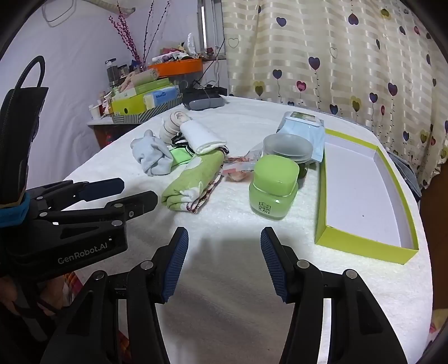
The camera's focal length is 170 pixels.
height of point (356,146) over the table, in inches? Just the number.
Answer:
0.6
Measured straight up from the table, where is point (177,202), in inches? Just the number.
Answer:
0.8
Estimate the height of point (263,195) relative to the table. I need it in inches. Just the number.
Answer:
1.4
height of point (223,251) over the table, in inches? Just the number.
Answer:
0.0
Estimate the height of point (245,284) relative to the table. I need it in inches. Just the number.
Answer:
0.0
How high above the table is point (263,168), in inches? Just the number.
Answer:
2.2
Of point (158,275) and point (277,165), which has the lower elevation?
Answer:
point (277,165)
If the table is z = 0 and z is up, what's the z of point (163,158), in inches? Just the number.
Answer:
1.0
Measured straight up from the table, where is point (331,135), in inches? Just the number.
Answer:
0.9
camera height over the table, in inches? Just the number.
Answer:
6.3
